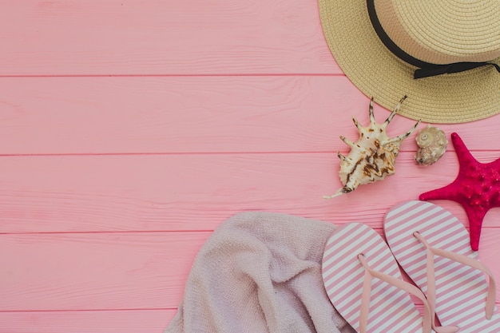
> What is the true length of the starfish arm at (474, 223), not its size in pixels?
I'd guess 6 centimeters.
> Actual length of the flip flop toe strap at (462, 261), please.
Looks like 13 centimeters.
